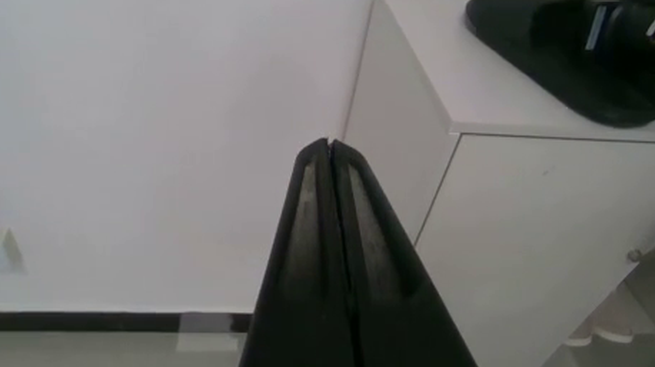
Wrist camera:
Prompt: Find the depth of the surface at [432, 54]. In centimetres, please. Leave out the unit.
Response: 37.0

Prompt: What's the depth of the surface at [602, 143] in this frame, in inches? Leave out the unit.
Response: 13.1

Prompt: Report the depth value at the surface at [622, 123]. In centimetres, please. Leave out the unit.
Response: 32.4

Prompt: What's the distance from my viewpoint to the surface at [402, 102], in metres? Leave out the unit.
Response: 0.398

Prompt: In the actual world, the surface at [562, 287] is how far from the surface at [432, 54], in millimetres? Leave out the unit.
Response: 261

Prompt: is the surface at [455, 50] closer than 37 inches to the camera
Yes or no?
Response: yes

